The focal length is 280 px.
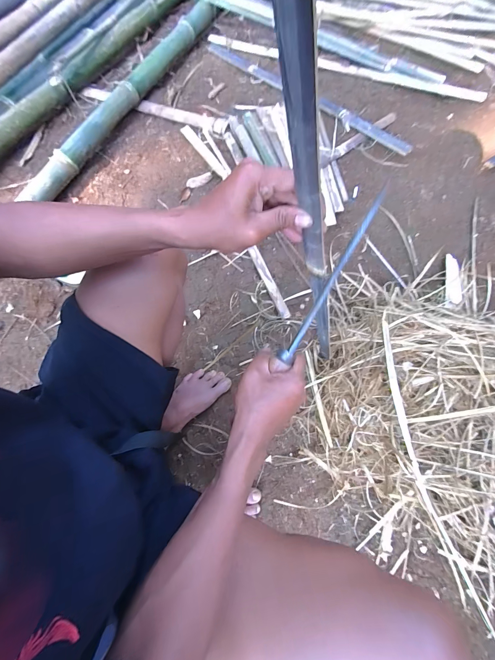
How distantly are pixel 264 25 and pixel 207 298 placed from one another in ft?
3.915

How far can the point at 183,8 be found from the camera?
114.8 cm

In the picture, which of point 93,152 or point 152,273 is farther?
point 93,152

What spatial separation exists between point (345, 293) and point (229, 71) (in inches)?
37.95

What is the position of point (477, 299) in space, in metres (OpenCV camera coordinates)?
(0.598, -0.079, 0.730)

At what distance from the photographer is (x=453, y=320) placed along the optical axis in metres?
0.623

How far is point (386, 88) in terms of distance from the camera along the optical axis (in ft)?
3.145

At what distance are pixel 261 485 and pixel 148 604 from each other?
40.9 centimetres

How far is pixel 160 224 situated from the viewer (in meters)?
0.276

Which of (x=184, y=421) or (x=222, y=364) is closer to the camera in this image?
(x=184, y=421)

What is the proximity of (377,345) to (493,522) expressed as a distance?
1.404 feet

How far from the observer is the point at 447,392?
0.633 metres

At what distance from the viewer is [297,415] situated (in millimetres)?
650

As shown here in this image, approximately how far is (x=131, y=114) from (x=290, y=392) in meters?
1.140

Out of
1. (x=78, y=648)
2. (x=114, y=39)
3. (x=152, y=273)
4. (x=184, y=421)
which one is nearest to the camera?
(x=78, y=648)

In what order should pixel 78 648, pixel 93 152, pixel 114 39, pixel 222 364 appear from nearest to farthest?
1. pixel 78 648
2. pixel 222 364
3. pixel 93 152
4. pixel 114 39

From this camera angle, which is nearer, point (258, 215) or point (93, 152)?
point (258, 215)

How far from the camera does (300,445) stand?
2.076 feet

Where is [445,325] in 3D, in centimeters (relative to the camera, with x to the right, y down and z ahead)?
(43.6, -1.0, 61.9)

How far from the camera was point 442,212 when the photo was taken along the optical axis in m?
0.809

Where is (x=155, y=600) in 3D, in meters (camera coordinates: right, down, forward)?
(-0.080, 0.234, 0.243)

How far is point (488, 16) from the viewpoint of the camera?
109.9 cm

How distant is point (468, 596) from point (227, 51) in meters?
1.764
